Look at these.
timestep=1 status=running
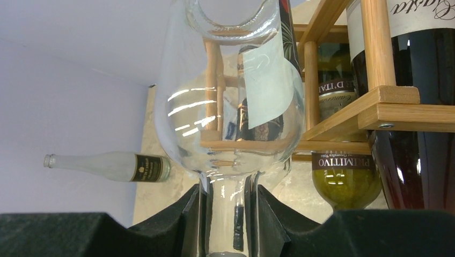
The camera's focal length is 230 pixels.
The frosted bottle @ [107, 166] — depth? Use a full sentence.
The frosted bottle @ [107, 166] is at a depth of 0.593 m.

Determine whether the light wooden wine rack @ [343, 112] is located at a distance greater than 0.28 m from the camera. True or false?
False.

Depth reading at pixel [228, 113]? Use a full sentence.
The camera is separated from pixel [228, 113] by 0.110 m.

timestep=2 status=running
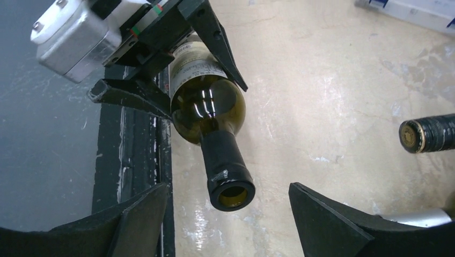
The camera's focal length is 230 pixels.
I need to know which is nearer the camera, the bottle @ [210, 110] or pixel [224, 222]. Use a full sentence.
Of the bottle @ [210, 110] and pixel [224, 222], the lower depth value goes to the bottle @ [210, 110].

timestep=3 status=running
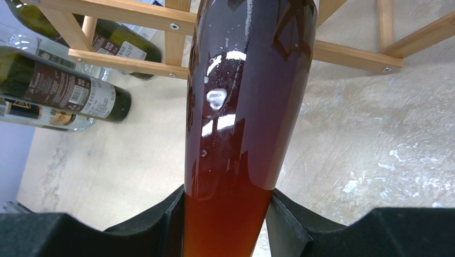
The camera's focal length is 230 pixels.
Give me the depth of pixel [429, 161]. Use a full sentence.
Measured from the camera, pixel [429, 161] is 0.210 m away.

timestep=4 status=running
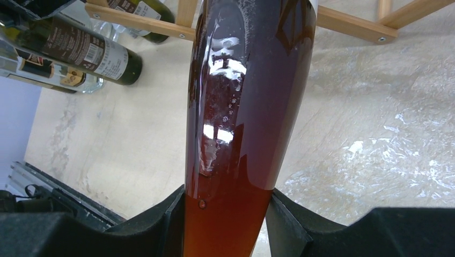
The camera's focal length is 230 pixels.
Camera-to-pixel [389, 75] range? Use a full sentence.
The z-distance from the camera to pixel [389, 75] is 0.255 m.

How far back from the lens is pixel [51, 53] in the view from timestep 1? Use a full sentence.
The camera is separated from pixel [51, 53] in the view from timestep 1 by 0.741 m.

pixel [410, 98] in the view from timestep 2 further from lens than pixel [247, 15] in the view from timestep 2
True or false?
False.

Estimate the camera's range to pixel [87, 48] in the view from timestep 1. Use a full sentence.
In camera coordinates, pixel [87, 48] in the view from timestep 1 has a depth of 0.695 m.

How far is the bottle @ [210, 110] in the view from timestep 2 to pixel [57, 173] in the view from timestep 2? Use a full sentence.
The distance of the bottle @ [210, 110] in the view from timestep 2 from pixel [57, 173] in the view from timestep 2 is about 0.376 m.

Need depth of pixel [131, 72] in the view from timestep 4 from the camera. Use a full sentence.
In camera coordinates, pixel [131, 72] in the view from timestep 4 has a depth of 0.454 m.

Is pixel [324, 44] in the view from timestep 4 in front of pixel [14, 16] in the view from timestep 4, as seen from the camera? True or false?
False.

